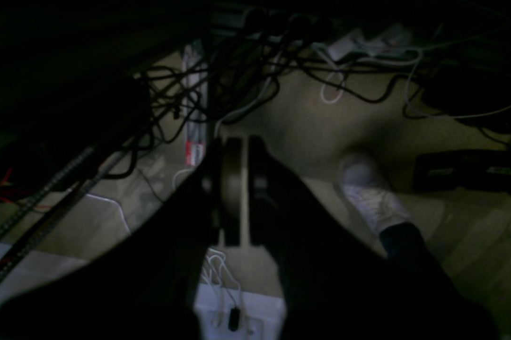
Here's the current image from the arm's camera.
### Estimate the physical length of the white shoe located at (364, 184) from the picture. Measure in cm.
20.6 centimeters

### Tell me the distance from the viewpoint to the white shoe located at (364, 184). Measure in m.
0.658 meters

